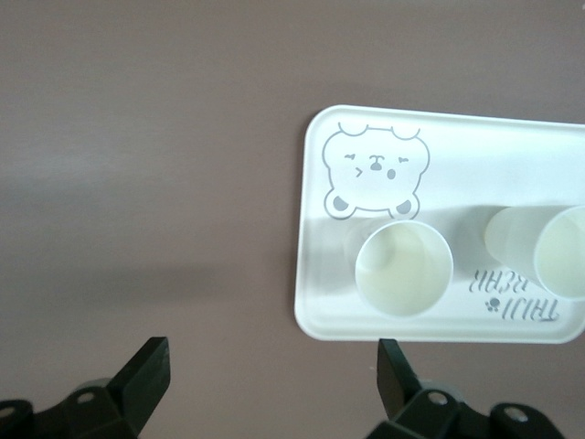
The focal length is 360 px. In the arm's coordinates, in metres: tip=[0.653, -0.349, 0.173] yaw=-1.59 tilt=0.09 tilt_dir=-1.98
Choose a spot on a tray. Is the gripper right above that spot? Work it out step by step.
Tray: at (445, 171)
Spot straight below the gripper: (269, 265)
Gap right in the image ~ 0.171 m
Gap up in the image ~ 0.087 m
Image right, in the arm's axes = (cos(yaw), sin(yaw)) = (cos(-1.59), sin(-1.59)) = (-0.019, -1.000)
Image up, in the arm's axes = (-sin(yaw), cos(yaw)) = (1.000, -0.019)
Move = gap right * image right + gap up * image up = 0.171 * (-0.019, -1.000) + 0.087 * (1.000, -0.019) = (0.084, -0.173) m
Target = tip + move = (0.653, -0.349) + (0.084, -0.173) = (0.737, -0.522) m
Distance to move = sqrt(0.084**2 + (-0.173)**2) = 0.192 m
Lined up (within 0.02 m)? 0.192 >= 0.02, so no
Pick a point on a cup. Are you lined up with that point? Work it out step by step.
Cup: at (537, 241)
Spot straight below the gripper: (269, 265)
Gap right in the image ~ 0.206 m
Gap up in the image ~ 0.031 m
Image right, in the arm's axes = (cos(yaw), sin(yaw)) = (cos(-1.59), sin(-1.59)) = (-0.019, -1.000)
Image up, in the arm's axes = (-sin(yaw), cos(yaw)) = (1.000, -0.019)
Move = gap right * image right + gap up * image up = 0.206 * (-0.019, -1.000) + 0.031 * (1.000, -0.019) = (0.027, -0.207) m
Target = tip + move = (0.653, -0.349) + (0.027, -0.207) = (0.680, -0.556) m
Distance to move = sqrt(0.027**2 + (-0.207)**2) = 0.209 m
Lined up (within 0.02 m)? 0.209 >= 0.02, so no
